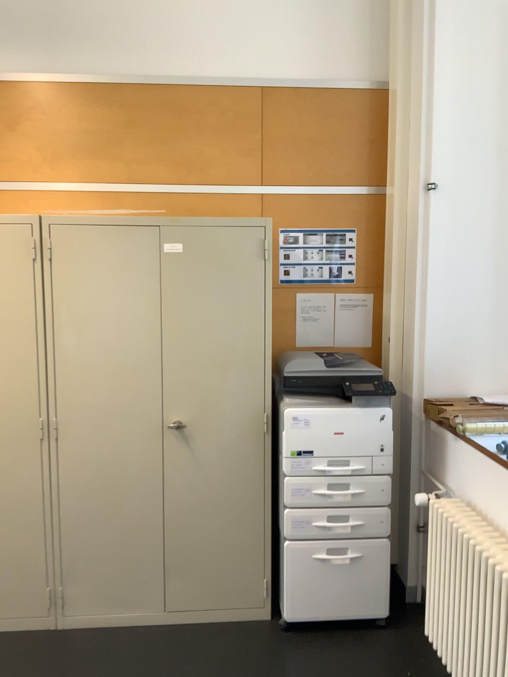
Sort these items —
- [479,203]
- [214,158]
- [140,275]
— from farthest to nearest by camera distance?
[214,158] → [479,203] → [140,275]

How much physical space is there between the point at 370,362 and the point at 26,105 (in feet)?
7.38

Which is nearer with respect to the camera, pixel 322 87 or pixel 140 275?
pixel 140 275

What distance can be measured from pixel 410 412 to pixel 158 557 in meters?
1.40

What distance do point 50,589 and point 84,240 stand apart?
1616 millimetres

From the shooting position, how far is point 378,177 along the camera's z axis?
3.06m

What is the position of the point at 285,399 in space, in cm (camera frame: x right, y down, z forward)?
(15, 31, 256)

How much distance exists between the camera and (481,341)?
2779 millimetres

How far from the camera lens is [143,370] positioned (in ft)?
8.42

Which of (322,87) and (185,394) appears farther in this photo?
(322,87)

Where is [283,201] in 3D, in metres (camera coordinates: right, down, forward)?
(0.16, -0.70, 3.05)

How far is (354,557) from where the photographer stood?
2592 mm

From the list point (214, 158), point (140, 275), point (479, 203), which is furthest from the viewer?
point (214, 158)

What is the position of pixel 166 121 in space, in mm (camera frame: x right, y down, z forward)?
(-451, -1096, 2957)

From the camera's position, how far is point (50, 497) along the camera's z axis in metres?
2.59

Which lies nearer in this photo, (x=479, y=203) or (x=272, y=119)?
(x=479, y=203)

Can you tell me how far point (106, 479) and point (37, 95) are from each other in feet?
6.43

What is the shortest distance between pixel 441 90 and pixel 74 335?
2046 mm

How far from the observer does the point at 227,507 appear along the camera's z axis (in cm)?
266

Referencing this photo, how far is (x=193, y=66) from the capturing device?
9.67ft

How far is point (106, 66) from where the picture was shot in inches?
114

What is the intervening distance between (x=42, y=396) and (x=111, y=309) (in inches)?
19.7

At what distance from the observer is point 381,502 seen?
2584 mm
